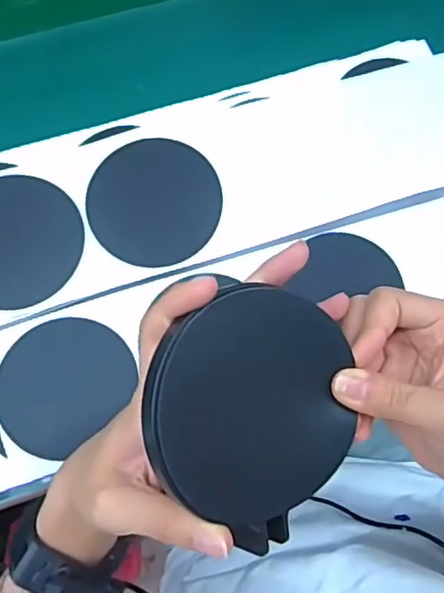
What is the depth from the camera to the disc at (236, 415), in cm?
24.0
